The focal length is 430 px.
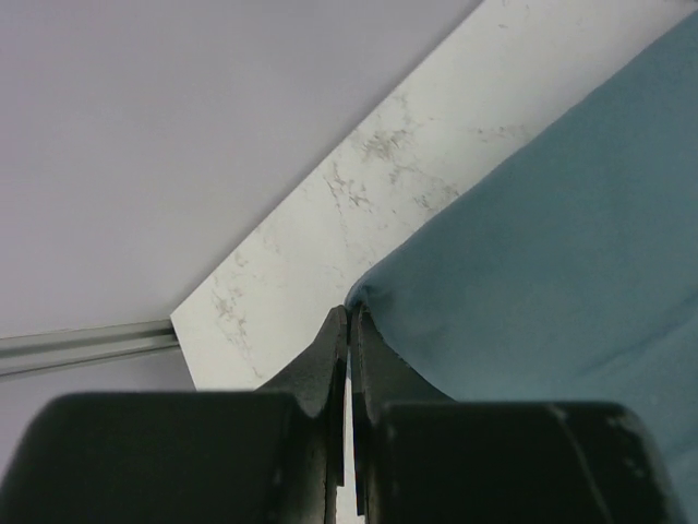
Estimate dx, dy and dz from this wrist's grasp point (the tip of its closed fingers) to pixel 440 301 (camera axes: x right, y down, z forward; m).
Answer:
(0.041, -0.001, 0.050)

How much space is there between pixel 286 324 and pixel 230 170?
142 mm

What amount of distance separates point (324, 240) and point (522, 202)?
19.3cm

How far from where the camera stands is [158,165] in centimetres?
28.4

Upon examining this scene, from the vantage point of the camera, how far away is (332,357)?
98 mm

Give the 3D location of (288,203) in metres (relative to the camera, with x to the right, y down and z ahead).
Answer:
(-0.060, -0.054, 0.382)

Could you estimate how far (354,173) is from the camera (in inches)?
13.46

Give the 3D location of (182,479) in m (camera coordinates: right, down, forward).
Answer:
(-0.012, 0.015, 0.030)

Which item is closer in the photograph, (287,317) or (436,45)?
(436,45)

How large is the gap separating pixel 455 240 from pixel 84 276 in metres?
0.318

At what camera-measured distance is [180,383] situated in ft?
1.655

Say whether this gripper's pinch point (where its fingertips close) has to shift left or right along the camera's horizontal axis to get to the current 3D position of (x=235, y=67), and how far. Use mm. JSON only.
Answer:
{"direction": "left", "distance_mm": 68}

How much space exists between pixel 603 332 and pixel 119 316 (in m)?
0.440

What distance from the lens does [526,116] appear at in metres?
0.267

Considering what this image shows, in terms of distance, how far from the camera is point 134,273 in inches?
15.26

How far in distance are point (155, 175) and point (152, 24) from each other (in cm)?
11.2

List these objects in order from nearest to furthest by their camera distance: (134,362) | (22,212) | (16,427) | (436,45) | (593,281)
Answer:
(593,281) < (22,212) < (436,45) < (16,427) < (134,362)

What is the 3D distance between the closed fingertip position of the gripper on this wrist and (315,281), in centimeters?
21.7

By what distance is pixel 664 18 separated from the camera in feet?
0.744

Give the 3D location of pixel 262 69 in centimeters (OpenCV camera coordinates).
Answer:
(-5.6, -11.7, 25.5)

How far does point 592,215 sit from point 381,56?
178 mm

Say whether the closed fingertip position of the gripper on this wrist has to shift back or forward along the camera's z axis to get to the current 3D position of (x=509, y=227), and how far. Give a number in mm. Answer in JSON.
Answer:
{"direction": "forward", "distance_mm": 47}

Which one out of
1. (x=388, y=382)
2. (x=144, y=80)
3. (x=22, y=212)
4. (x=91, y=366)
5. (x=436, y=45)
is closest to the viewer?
(x=388, y=382)

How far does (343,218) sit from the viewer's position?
348 millimetres

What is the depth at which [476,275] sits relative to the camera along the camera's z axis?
0.199 metres

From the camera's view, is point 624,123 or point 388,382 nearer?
point 388,382

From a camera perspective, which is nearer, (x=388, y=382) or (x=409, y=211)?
(x=388, y=382)
